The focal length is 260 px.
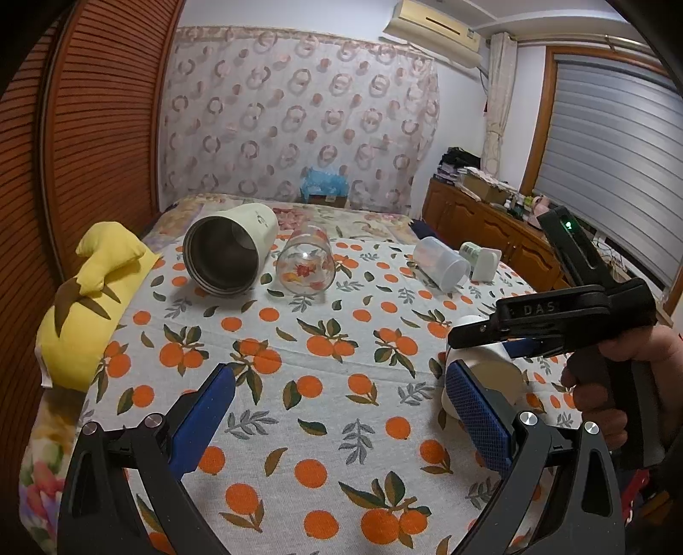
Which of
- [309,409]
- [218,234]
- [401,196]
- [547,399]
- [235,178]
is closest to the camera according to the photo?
[309,409]

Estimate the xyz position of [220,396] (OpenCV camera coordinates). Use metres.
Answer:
(-0.050, 0.044, 0.095)

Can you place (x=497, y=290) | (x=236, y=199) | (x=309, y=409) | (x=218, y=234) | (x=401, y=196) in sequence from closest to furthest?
1. (x=309, y=409)
2. (x=218, y=234)
3. (x=497, y=290)
4. (x=236, y=199)
5. (x=401, y=196)

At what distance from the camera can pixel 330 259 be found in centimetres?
29.5

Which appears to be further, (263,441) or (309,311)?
(309,311)

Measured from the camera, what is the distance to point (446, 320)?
312 mm

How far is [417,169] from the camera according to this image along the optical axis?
7.199ft

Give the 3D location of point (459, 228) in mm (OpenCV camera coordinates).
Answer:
(938, -496, 1904)

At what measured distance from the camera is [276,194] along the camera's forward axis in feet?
6.735

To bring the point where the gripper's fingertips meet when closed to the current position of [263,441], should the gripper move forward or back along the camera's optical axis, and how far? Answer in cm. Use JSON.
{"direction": "forward", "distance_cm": 2.4}

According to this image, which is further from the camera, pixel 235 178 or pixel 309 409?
pixel 235 178

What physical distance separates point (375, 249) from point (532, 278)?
4.340ft

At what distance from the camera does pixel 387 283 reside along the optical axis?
361mm

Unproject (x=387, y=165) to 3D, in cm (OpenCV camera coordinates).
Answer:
(40.4, -108.1, 207.5)

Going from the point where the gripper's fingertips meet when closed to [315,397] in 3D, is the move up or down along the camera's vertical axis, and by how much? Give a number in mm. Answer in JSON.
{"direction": "down", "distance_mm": 49}

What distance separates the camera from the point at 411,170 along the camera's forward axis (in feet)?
6.944

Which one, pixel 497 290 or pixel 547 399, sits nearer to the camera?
pixel 547 399

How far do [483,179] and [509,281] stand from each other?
1.584 metres

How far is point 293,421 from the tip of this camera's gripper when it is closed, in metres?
0.082

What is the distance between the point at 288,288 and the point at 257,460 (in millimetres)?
200

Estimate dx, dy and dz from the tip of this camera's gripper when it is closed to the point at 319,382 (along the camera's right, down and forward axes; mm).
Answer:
(-18, 41, 77)

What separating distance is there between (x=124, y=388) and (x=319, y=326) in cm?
19.8

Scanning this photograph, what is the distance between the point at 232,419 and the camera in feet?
0.531

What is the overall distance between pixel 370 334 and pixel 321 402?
9.9 centimetres

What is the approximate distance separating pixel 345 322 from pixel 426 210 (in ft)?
7.841

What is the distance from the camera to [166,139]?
1512 mm

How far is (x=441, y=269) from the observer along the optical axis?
35.3 centimetres
